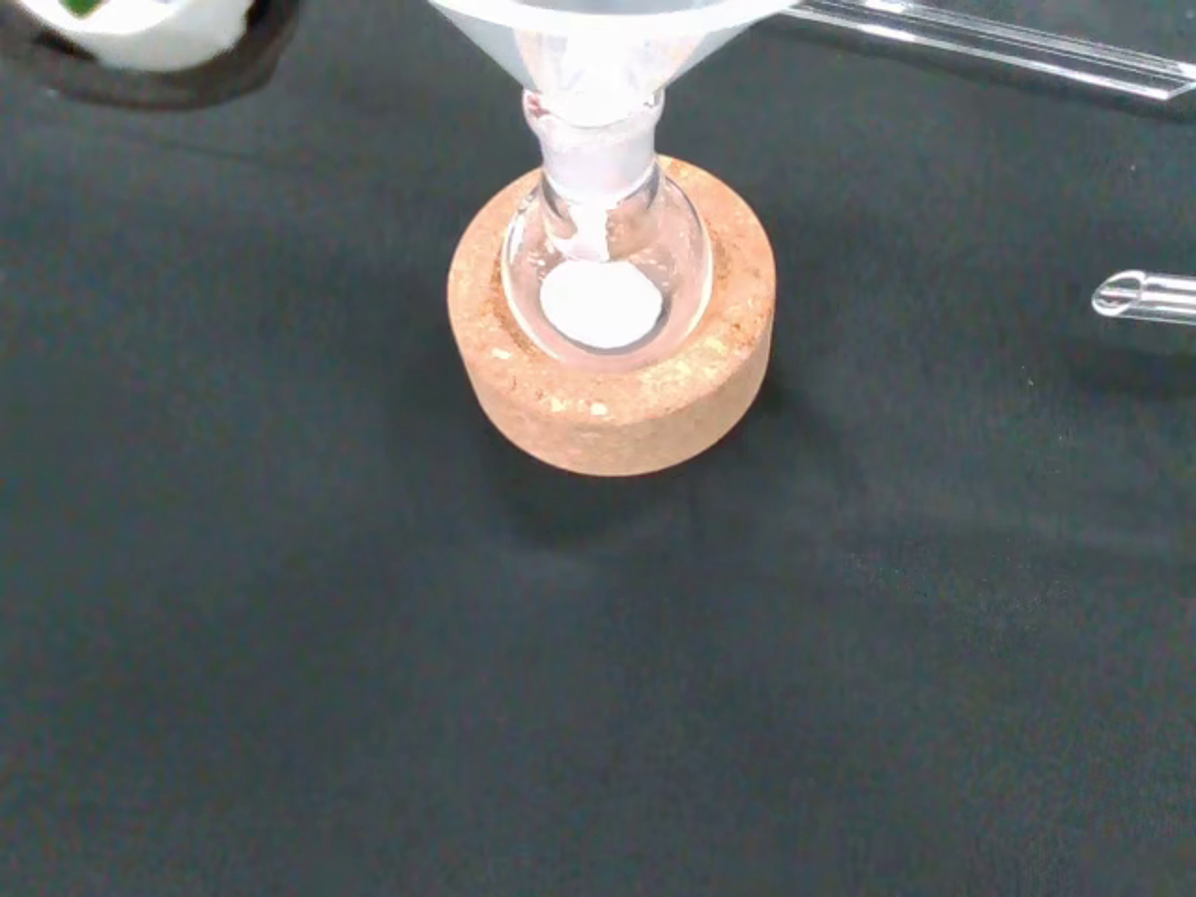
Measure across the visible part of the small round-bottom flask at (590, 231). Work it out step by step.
True size ~ 4.6 cm
Opposite edges: (509, 231), (705, 231)
Apparent size = 705 - 509 = 196 px
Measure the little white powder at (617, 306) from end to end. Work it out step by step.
True size ~ 2.8 cm
Opposite edges: (542, 303), (661, 308)
Apparent size = sqrt((661 - 542)**2 + (308 - 303)**2) = 119 px
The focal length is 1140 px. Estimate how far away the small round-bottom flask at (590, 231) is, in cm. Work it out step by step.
Distance = focal length * true size / apparent size = 1140 * 4.6 / 196 = 26.8 cm
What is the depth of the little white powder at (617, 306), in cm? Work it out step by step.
Distance = focal length * true size / apparent size = 1140 * 2.8 / 119 = 26.8 cm
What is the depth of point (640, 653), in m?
0.262
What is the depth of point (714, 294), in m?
0.269
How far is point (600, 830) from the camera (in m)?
0.244
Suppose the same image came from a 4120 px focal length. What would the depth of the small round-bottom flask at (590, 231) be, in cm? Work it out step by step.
Distance = focal length * true size / apparent size = 4120 * 4.6 / 196 = 96.7 cm
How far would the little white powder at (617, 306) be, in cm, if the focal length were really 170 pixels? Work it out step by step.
Distance = focal length * true size / apparent size = 170 * 2.8 / 119 = 4.0 cm
